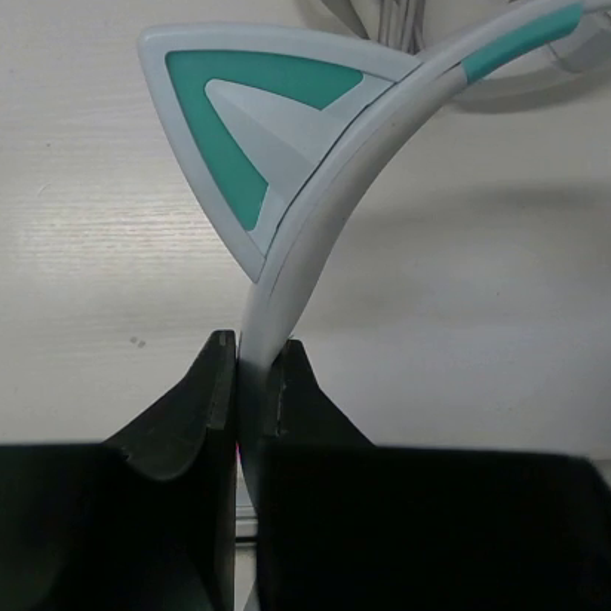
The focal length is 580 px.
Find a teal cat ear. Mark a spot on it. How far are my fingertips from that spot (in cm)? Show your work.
Where the fingertips would meet: pixel (259, 348), depth ~ 14.9 cm
Teal cat ear: pixel (255, 100), depth ~ 11.0 cm
Ahead = object depth - fingertip depth = 11.0 - 14.9 = -3.9 cm
Right of the fingertips ~ 0.1 cm
Down from the fingertips ~ -5.1 cm
Distance = sqrt(ahead**2 + right**2 + down**2) = sqrt((-3.9)**2 + 0.1**2 + (-5.1)**2) = 6.4 cm
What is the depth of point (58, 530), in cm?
3.3
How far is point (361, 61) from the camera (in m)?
0.106
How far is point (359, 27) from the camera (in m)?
0.301
